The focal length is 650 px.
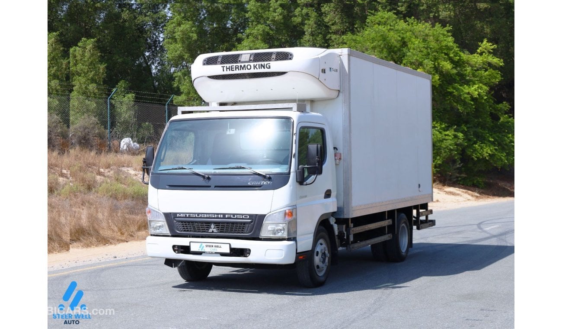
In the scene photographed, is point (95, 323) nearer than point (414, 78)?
Yes

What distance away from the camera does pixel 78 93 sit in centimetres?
3269

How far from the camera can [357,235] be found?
10453mm

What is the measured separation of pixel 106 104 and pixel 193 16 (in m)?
16.0

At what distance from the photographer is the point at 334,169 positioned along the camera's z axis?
945cm

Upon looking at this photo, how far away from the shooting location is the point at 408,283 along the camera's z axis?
9.55 m

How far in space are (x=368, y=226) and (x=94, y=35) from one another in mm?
32293

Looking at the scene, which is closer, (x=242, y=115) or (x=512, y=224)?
(x=242, y=115)

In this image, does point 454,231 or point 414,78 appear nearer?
point 414,78

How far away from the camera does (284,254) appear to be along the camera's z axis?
8125 mm

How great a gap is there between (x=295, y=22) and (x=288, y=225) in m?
34.0

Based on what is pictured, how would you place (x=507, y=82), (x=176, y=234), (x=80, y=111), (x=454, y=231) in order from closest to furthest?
(x=176, y=234) → (x=454, y=231) → (x=80, y=111) → (x=507, y=82)

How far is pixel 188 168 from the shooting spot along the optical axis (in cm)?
870

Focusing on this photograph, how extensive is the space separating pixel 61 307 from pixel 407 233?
671cm

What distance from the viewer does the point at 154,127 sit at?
27.3 meters

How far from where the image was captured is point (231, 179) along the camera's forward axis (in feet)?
27.5

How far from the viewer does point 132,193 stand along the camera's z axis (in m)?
18.9

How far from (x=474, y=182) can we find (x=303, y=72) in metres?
29.9

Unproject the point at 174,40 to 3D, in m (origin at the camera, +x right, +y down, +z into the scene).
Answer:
(-6.64, -7.72, 40.47)

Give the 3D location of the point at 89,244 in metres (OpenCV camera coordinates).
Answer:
(-4.09, 1.71, 13.82)

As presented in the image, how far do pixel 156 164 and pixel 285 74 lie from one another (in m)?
2.22

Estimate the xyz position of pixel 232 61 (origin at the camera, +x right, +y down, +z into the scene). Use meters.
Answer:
(-0.71, -1.52, 9.52)

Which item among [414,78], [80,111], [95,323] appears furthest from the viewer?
[80,111]
